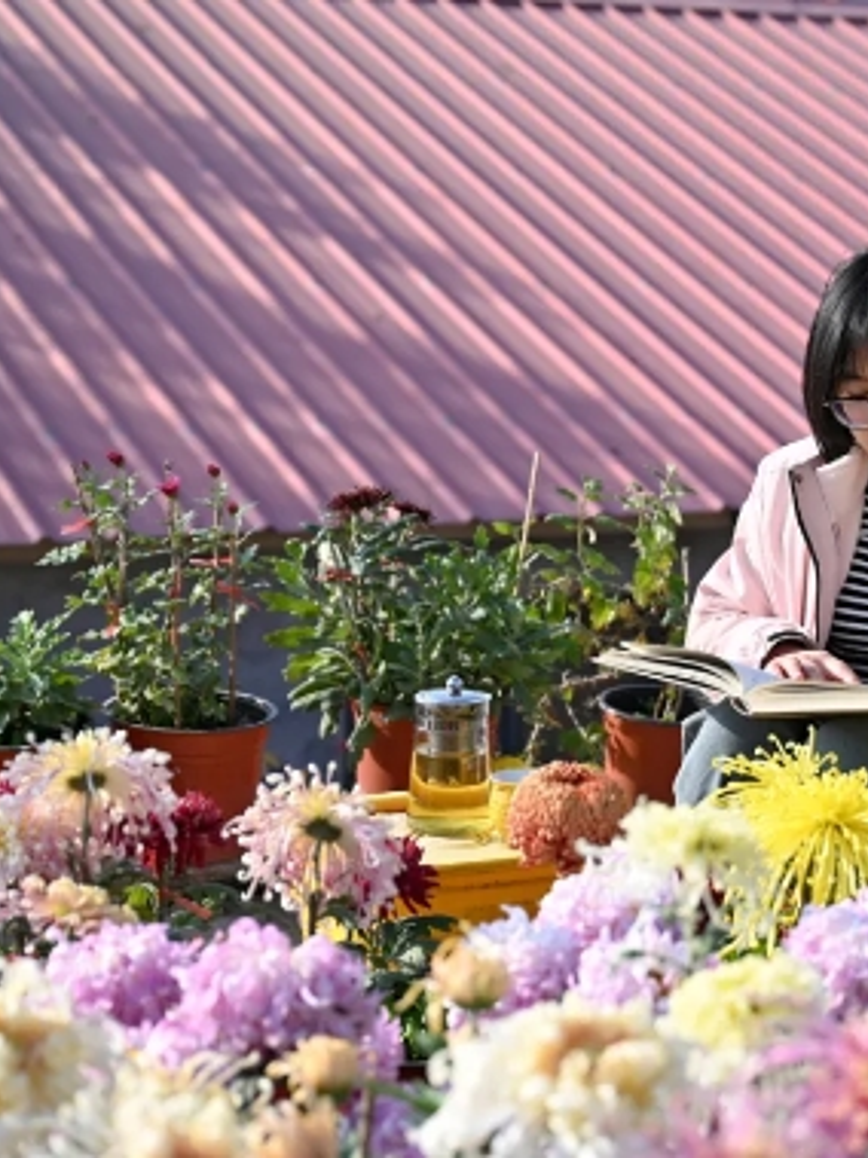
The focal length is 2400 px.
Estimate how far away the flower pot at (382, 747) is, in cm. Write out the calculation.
Endpoints: (376, 709), (369, 794)
True span ≈ 15.7 cm
Span in the image = sqrt((376 - 369)^2 + (794 - 709)^2) = 85 px
Distance from the camera = focal length * true span / span in the image = 2400 * 15.7 / 85 = 443.3 cm
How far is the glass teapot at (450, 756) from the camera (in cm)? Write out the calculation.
Endpoints: (451, 676), (450, 836)
True span ≈ 24.7 cm
Span in the image = sqrt((451 - 450)^2 + (836 - 676)^2) = 160 px
Distance from the camera = focal length * true span / span in the image = 2400 * 24.7 / 160 = 370.5 cm
